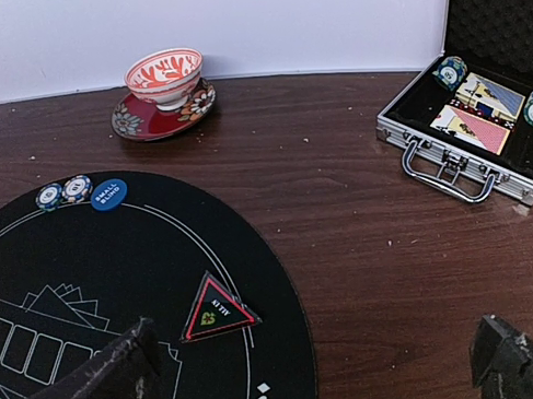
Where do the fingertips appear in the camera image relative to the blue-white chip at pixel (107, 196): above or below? Below
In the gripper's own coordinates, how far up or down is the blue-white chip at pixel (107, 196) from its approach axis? 116mm down
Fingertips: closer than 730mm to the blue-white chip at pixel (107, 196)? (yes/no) Yes
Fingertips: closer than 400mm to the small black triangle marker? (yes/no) Yes
